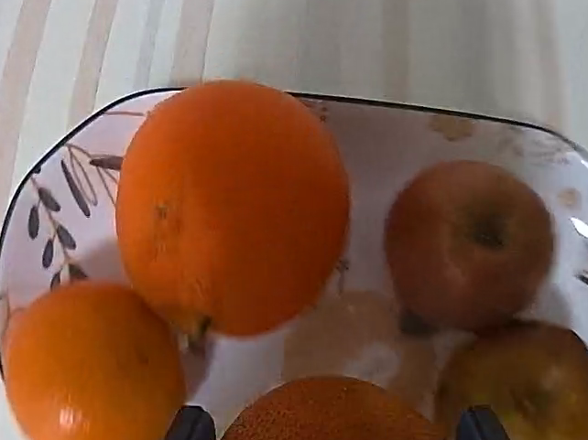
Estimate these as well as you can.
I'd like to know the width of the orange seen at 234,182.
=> Looks like 7.1 cm.
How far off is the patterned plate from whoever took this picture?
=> Estimated at 19.8 cm.
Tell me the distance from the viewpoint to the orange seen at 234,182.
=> 15.1 cm or so.
